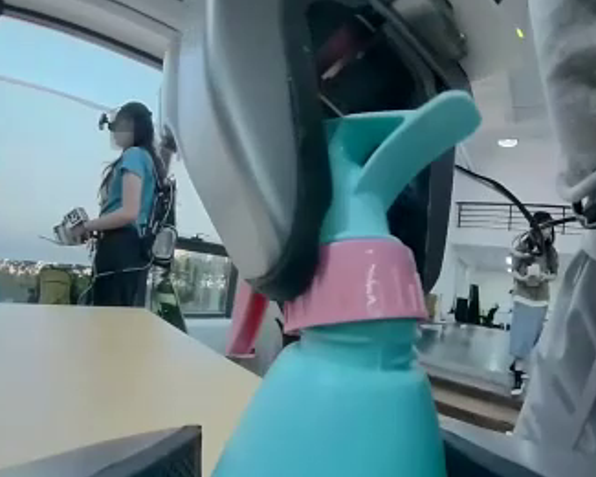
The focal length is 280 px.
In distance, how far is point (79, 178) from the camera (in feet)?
5.983

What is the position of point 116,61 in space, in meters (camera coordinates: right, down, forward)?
(-1.479, -1.527, 1.956)

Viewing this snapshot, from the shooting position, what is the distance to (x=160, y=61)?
2179 millimetres

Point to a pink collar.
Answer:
[354,283]

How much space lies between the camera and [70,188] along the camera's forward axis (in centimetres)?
177.5

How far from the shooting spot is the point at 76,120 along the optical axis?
5.832 ft

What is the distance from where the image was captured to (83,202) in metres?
1.847

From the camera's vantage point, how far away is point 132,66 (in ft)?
6.751

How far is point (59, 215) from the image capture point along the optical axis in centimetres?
172.0

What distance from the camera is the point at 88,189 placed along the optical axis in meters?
1.873
